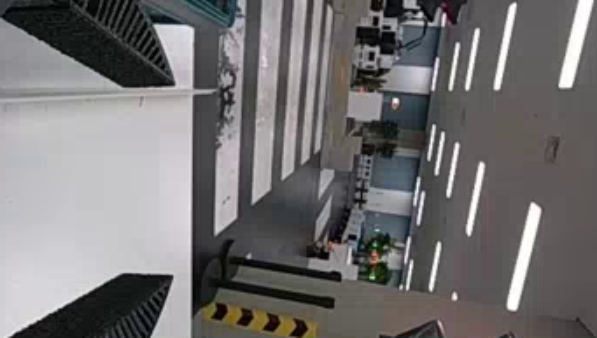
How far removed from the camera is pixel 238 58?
8.852 feet

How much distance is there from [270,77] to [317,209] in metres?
4.114

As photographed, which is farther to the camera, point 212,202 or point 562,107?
point 562,107

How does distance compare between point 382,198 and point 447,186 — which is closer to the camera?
point 447,186

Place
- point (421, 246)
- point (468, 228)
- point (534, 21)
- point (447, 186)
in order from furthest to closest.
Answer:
point (421, 246) → point (447, 186) → point (468, 228) → point (534, 21)

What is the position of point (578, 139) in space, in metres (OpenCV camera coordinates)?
(2.397, -0.254, 3.177)

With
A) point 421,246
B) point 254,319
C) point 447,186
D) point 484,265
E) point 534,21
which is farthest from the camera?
point 421,246

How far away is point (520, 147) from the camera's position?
448.7 centimetres

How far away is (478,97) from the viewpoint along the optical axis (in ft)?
22.871

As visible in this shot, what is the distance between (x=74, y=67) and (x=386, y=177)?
579.42 inches

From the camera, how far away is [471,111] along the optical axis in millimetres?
7345

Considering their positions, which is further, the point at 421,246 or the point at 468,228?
the point at 421,246

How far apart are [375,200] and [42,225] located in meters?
14.840

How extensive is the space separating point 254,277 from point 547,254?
105.78 inches

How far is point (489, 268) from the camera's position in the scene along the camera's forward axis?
4.982 metres

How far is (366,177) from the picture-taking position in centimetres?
1478.4

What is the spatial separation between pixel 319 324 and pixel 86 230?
233.8 centimetres

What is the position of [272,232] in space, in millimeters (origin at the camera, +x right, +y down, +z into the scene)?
(-285, 696, 4167)

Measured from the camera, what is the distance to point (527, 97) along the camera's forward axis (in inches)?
176.02

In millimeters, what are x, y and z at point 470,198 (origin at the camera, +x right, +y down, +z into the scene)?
(3025, 528, 6595)

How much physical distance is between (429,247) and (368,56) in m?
5.068

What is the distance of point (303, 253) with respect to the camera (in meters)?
6.257

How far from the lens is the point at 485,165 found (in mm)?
5907
